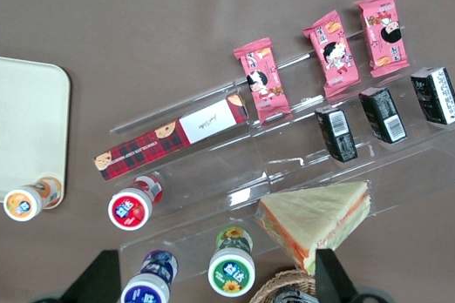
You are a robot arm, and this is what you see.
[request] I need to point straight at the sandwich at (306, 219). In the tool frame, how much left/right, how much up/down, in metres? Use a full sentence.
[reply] To line the gripper up with the sandwich at (306, 219) in its own frame, it should move 0.083 m to the right and 0.072 m down.
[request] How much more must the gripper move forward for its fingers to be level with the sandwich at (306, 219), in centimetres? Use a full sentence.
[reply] Along where the gripper points, the separation between its tips and the sandwich at (306, 219) is 22.6 cm.
